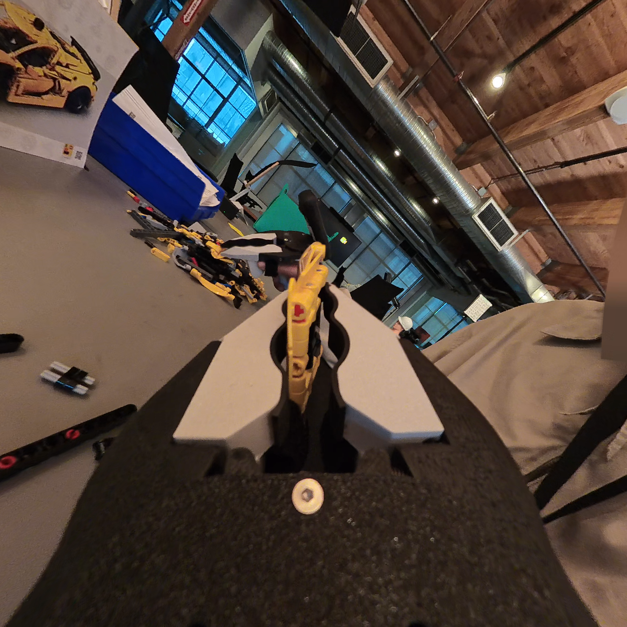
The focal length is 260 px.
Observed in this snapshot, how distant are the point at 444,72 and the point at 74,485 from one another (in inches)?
176.15

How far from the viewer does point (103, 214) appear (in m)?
0.346

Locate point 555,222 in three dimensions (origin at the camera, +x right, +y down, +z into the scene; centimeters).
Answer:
(262.5, -99.0, 285.2)

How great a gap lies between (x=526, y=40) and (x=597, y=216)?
1.894 meters

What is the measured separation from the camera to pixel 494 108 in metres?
3.049

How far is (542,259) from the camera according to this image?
4.215 metres

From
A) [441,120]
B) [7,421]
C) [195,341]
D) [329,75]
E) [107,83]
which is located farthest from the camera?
[329,75]

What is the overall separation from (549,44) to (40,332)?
379.7 cm

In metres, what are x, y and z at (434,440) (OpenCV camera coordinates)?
(0.029, 0.031, 0.064)

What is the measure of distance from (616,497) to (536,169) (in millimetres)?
4248

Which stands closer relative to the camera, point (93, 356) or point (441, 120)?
point (93, 356)

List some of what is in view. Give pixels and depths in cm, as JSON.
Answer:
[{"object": "blue bin", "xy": [146, 163], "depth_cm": 48.8}, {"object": "small connector", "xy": [68, 378], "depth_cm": 15.2}, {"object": "grey table", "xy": [85, 288], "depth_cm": 22.3}, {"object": "yellow brick assembly", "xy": [300, 325], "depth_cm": 9.7}]

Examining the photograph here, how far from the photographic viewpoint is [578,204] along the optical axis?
316.8 cm

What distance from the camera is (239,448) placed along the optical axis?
0.062 m

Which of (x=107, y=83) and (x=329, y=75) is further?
(x=329, y=75)

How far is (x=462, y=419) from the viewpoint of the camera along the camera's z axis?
68mm

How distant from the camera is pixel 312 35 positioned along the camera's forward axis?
3.009m

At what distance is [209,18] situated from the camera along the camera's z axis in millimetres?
4066
